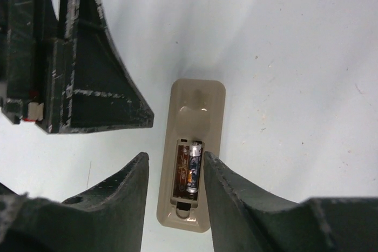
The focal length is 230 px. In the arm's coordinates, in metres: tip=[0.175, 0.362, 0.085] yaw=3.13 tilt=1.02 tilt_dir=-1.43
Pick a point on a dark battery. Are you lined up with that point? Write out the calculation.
Dark battery: pixel (194, 168)
Where the gripper would land, going straight down: (189, 157)
Offset right in the image ~ 0.003 m
Offset up in the image ~ -0.009 m
Image right, in the arm's axes = (cos(yaw), sin(yaw)) = (cos(3.13), sin(3.13)) = (-1.000, 0.012)
Image up, in the arm's axes = (-sin(yaw), cos(yaw)) = (-0.012, -1.000)
Move = offset right * image right + offset up * image up = 0.003 * (-1.000, 0.012) + (-0.009) * (-0.012, -1.000) = (-0.003, 0.009) m
Goal = tip + move = (0.175, 0.362) + (-0.003, 0.009) = (0.172, 0.371) m
Length of the move = sqrt((-0.003)**2 + 0.009**2) = 0.009 m
Lined up (within 0.02 m)? 0.009 < 0.02, so yes
